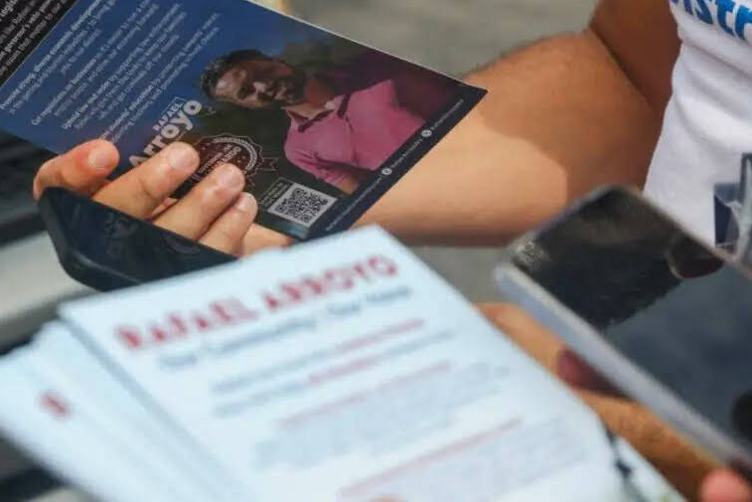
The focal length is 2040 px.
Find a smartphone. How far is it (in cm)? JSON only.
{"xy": [117, 245], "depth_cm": 74.4}
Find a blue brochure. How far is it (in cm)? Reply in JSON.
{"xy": [143, 63], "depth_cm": 73.6}
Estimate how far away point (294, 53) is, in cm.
73.2
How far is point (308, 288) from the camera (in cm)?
64.2
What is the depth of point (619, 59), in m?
0.970
